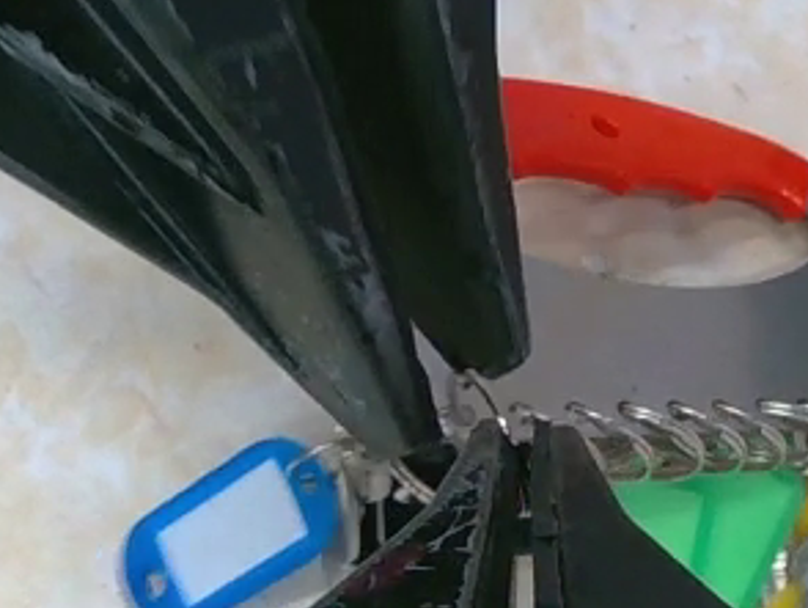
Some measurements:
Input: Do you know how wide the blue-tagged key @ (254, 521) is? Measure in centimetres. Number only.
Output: 2.3
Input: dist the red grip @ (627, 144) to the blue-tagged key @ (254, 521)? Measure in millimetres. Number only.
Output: 111
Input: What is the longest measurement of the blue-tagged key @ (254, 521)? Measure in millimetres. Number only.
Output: 40
